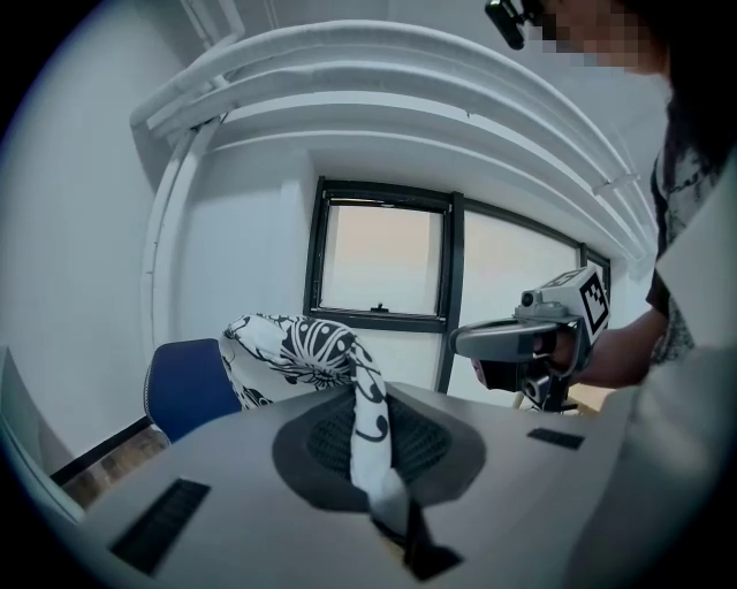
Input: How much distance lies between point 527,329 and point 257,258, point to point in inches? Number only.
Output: 37.0
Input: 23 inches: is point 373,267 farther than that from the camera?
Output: yes
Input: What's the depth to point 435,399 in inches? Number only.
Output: 3.2
